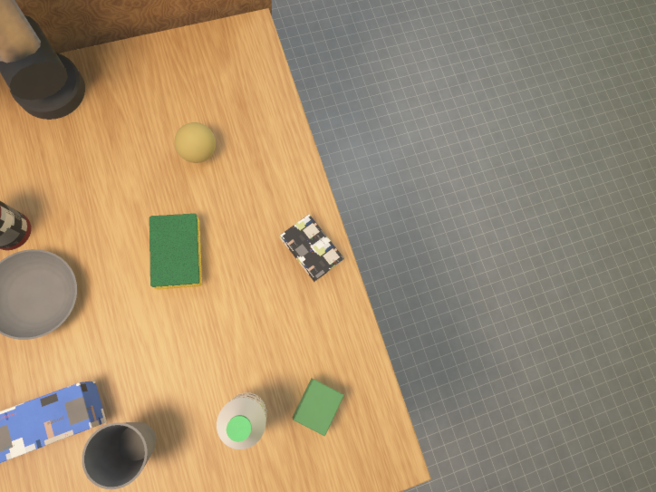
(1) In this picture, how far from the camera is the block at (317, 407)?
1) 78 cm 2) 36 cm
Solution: 1) 78 cm
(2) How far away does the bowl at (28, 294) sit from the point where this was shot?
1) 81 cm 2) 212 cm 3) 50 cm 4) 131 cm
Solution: 1) 81 cm
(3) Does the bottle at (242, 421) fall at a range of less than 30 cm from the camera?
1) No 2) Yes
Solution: 1) No
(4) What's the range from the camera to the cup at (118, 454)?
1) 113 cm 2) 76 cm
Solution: 2) 76 cm
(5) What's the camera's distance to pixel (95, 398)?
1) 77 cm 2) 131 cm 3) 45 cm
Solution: 1) 77 cm
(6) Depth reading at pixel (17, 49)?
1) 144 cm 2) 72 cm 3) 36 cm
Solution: 2) 72 cm
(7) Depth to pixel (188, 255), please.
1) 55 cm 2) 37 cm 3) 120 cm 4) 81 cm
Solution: 4) 81 cm
